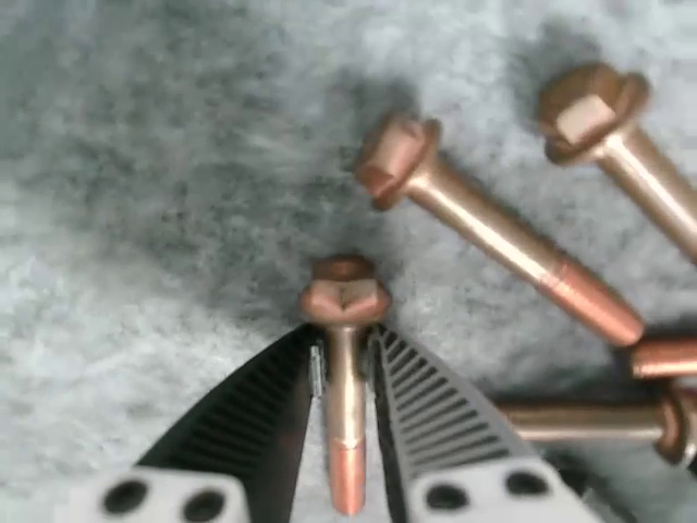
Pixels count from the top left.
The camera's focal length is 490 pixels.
Guess how far the spot at <506, 121> is from the lens. I need it in cm. Digits only.
9.9
Report the depth value at the spot at <323, 197>. I need it in cm. Digits only.
10.6
closer one? the spot at <47, 17> / the spot at <628, 296>
spot at <47, 17>
Guess how far the spot at <273, 313> is from the lens. I need it in cm. Digits only.
11.7
Give the depth of the spot at <118, 397> relative to the camera. I need it in cm. Digits only.
12.7
